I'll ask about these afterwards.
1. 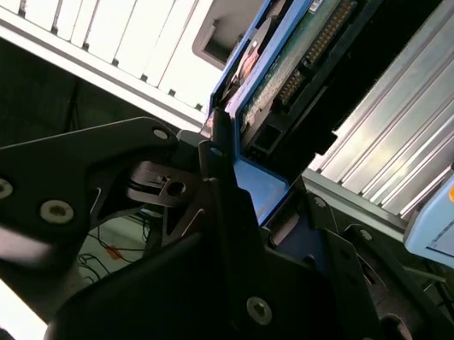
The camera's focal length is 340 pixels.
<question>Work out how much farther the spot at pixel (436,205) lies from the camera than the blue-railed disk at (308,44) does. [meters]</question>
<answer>Approximately 0.354 metres.</answer>
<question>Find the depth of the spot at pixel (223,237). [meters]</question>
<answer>Approximately 0.079 metres.</answer>
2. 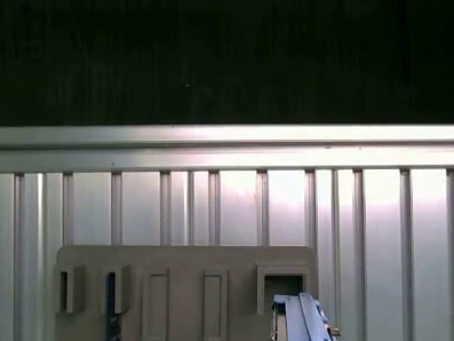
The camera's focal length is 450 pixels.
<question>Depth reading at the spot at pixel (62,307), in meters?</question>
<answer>Approximately 0.343 metres.</answer>
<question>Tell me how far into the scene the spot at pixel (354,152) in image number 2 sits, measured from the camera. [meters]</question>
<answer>Approximately 0.369 metres.</answer>
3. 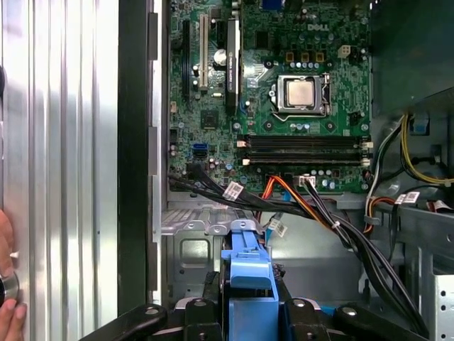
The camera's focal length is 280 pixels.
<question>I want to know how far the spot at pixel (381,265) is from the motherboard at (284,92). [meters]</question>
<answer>Approximately 0.212 metres.</answer>
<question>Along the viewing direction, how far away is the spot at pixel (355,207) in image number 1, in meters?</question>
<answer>Approximately 0.530 metres.</answer>
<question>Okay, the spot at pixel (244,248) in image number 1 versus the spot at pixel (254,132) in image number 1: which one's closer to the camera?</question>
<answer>The spot at pixel (244,248) in image number 1.</answer>
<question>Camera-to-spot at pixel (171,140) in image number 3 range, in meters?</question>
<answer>Approximately 0.325 metres.</answer>
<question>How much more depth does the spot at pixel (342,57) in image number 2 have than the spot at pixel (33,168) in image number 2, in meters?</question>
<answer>Approximately 0.826 metres.</answer>
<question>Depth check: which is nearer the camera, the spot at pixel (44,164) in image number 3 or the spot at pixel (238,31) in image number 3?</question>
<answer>The spot at pixel (238,31) in image number 3.</answer>
